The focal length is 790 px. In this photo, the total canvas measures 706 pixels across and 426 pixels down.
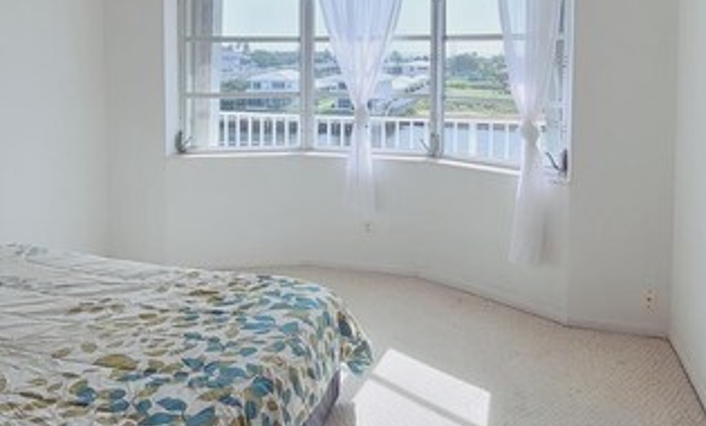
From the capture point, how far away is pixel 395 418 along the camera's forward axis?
11.0ft

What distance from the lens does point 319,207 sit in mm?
5533

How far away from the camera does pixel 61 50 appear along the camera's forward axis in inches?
186

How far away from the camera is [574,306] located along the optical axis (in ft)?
14.7

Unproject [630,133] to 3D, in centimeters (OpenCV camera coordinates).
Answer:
(144, -42, 425)

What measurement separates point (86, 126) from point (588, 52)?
3.11m

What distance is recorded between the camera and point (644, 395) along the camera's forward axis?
362 centimetres

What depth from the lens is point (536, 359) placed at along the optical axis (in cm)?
400

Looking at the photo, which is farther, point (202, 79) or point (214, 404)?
point (202, 79)

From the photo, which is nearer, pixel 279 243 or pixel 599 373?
pixel 599 373

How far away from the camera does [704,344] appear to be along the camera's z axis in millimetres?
3503

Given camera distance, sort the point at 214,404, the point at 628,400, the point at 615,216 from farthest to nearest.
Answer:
the point at 615,216 → the point at 628,400 → the point at 214,404

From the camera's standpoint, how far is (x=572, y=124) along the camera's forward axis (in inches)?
172

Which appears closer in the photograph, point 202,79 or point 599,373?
point 599,373

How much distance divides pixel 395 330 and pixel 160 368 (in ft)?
6.52

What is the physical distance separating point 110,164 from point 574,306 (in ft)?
10.2

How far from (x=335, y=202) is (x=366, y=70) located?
0.96 metres

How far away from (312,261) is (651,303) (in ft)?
7.37

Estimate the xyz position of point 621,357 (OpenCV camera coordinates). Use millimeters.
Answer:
(1305, 702, 4050)

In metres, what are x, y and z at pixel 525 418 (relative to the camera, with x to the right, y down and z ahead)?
(0.70, 0.84, 3.39)

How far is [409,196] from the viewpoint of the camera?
17.4 feet

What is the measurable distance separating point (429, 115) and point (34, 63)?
2.51 metres

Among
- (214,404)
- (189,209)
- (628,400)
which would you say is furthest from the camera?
(189,209)
